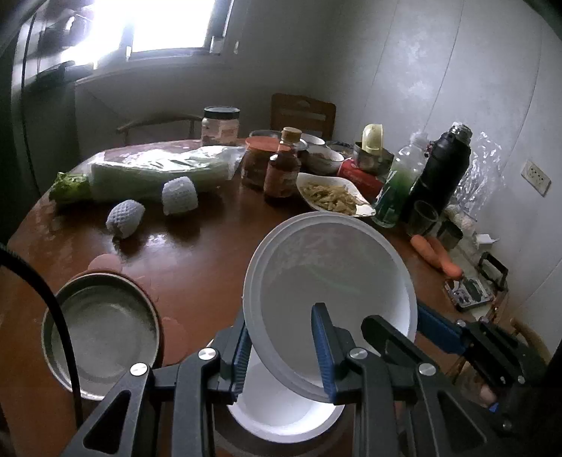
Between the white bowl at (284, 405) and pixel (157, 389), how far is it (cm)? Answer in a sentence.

The actual distance between pixel (157, 389) and the white bowl at (284, 405) is close to 18.1 centimetres.

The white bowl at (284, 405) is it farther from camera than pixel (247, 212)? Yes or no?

no

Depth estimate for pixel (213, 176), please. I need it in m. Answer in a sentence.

Looking through the camera, pixel (213, 176) is about 0.406 metres away.

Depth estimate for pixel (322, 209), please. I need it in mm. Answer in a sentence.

Pixel (322, 209) sits 425 millimetres from the camera.

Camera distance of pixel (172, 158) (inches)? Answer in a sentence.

Pixel (172, 158) lies at roughly 15.7 inches from the camera.

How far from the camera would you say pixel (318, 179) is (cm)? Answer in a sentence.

The distance between the lens and pixel (318, 179) is 54.4 centimetres.

